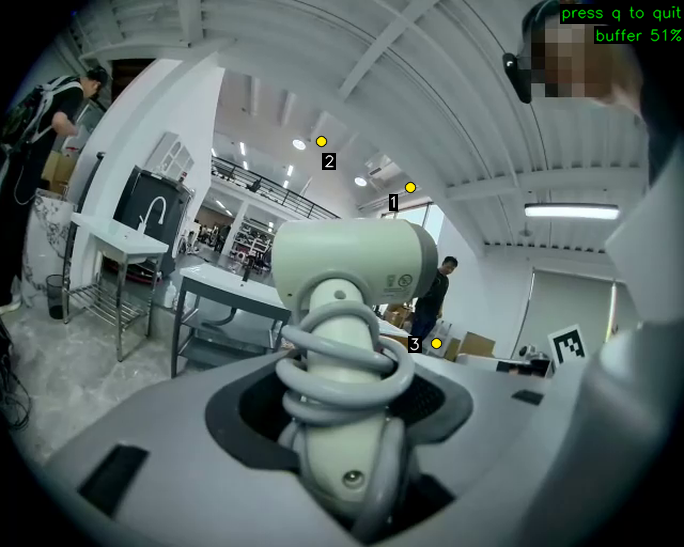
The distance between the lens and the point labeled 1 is 4.84 m.
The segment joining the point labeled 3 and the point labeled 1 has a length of 4.79 m.
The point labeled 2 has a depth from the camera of 5.53 m.
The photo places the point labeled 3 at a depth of 2.79 m.
